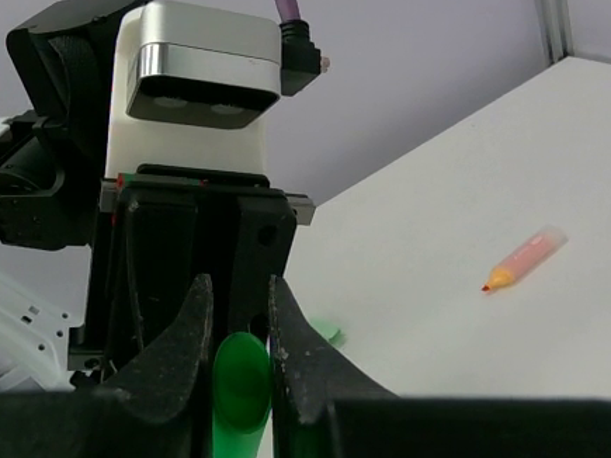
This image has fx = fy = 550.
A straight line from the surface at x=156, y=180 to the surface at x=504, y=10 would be eight hundred twelve millimetres long.
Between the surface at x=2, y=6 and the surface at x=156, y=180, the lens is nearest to the surface at x=156, y=180.
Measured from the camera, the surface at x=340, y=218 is seven hundred fifty-two millimetres away.
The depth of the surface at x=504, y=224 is six hundred twenty-nine millimetres.
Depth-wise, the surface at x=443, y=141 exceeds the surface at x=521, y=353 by three hundred two millimetres.
